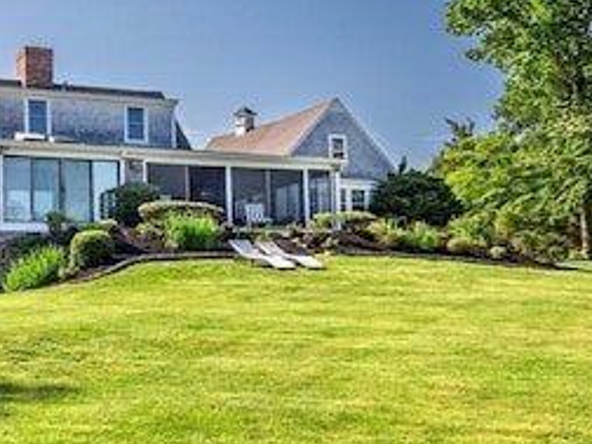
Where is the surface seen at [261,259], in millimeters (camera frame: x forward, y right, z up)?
(19880, -859, -901)

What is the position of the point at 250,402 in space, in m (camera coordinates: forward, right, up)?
(7.55, -0.43, -1.65)

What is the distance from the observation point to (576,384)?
8.78m

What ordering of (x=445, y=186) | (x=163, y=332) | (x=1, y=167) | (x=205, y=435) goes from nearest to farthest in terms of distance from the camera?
(x=205, y=435), (x=163, y=332), (x=1, y=167), (x=445, y=186)

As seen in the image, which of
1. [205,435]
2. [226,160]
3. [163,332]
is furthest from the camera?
[226,160]

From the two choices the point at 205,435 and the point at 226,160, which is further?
the point at 226,160

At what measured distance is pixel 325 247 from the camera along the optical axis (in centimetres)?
2252

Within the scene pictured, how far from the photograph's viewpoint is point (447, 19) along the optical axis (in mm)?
32487

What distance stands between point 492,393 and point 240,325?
451cm

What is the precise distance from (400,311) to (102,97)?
18.2 m

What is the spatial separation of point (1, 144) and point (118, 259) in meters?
6.98

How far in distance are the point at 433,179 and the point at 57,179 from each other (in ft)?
53.9

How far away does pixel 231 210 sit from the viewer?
29108mm

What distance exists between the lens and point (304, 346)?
10.4 metres

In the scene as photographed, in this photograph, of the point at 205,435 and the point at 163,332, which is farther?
the point at 163,332

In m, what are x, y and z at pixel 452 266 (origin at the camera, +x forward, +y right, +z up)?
(20.42, 3.54, -1.07)

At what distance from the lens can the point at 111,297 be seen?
15201mm

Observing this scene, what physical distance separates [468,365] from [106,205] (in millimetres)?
17939

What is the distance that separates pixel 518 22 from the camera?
30951 mm

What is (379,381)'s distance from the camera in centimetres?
856

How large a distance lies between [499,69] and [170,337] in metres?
25.8

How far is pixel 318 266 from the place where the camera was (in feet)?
63.5
